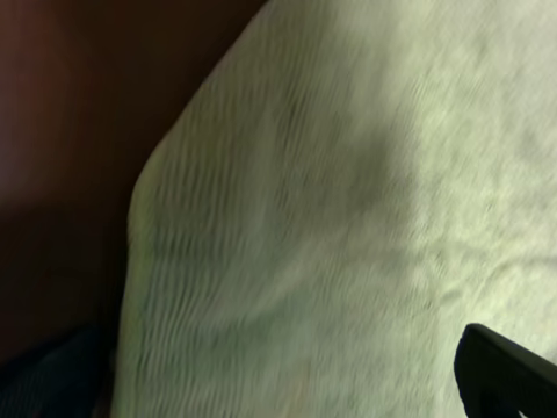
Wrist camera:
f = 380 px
Looking at pixel <154, 332> and pixel <442, 150>, the camera sits closer to pixel <154, 332>.
Between pixel <63, 362> and pixel <418, 233>, the greater distance from the camera belongs to pixel <418, 233>.
Pixel <470, 209> is at a depth of 16.7 cm.
Between pixel <2, 187> and pixel <393, 86>, the object deeper in the scene is pixel <393, 86>.
